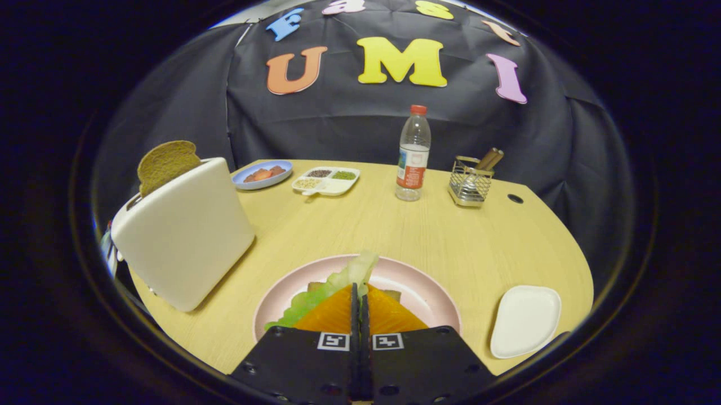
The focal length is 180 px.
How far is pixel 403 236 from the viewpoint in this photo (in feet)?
0.97

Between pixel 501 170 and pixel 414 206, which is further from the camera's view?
pixel 501 170

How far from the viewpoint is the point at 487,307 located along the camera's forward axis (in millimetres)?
154

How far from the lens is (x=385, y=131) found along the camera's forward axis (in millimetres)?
656

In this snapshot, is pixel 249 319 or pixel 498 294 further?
pixel 498 294

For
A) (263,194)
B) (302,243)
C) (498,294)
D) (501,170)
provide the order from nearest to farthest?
(498,294) < (302,243) < (263,194) < (501,170)

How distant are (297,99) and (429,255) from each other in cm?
83.8

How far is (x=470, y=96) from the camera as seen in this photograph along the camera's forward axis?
0.49m

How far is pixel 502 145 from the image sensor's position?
560 mm

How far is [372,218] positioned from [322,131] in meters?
0.57

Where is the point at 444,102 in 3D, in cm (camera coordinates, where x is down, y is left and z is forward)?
(-46.4, -30.4, 54.0)

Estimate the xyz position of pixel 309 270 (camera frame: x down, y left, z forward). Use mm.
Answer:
(90, 68, 200)

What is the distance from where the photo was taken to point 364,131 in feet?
2.21

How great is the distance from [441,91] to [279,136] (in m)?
0.75

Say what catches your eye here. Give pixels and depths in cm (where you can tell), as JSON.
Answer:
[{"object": "table", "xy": [395, 231], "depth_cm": 30.8}, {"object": "pink plate", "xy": [419, 286], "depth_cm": 18.1}, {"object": "leafy greens", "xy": [338, 283]}, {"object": "bread", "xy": [393, 295]}]

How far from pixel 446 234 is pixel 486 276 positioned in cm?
11.8

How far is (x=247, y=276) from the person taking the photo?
197mm

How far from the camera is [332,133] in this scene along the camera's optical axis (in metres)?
0.70
